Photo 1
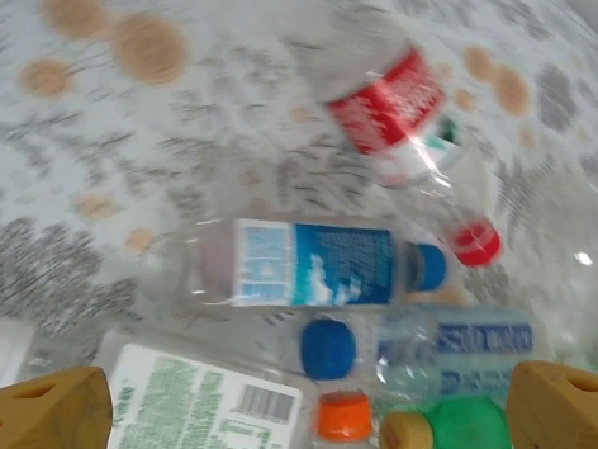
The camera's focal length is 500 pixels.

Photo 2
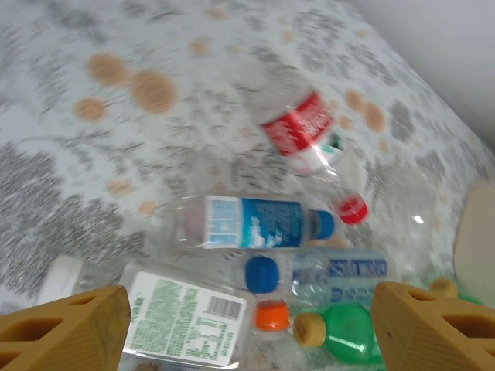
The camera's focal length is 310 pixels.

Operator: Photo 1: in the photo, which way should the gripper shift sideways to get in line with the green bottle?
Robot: right
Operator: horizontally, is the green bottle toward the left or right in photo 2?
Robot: right
